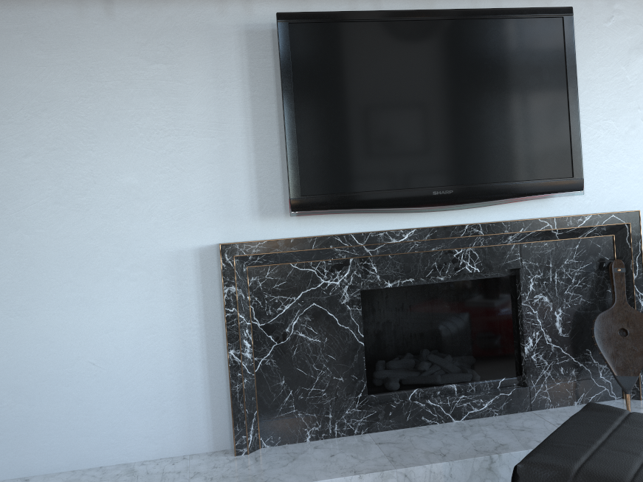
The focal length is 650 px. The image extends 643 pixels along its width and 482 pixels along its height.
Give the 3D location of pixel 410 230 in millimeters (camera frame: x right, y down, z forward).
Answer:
(337, -40, 2471)

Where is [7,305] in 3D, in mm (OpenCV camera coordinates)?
(-1099, 224, 2284)

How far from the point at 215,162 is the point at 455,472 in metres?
1.36

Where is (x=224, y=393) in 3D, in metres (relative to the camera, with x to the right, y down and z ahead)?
(-0.36, 0.56, 2.44)

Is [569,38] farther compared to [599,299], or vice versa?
[599,299]

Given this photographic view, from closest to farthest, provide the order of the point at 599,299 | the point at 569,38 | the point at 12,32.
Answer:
the point at 12,32, the point at 569,38, the point at 599,299

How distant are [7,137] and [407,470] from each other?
1.77 m

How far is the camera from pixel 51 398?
7.63ft

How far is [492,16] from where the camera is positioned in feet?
8.02

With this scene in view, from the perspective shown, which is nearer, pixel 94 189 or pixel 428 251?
pixel 94 189

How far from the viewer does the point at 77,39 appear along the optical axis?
90.0 inches

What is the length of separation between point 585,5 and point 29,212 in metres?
2.31

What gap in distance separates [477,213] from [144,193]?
4.22 feet

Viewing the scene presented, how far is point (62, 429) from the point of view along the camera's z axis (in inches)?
92.1

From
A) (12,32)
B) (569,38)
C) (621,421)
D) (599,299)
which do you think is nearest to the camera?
(621,421)

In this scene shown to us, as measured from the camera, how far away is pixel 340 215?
2.50m

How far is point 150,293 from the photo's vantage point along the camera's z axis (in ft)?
7.79

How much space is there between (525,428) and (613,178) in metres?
1.08

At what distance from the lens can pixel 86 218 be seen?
2.32 meters

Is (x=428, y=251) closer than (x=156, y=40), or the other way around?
(x=156, y=40)

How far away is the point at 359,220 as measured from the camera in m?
2.51

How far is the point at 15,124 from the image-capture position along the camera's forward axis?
2.26 meters

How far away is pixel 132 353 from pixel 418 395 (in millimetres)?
1102
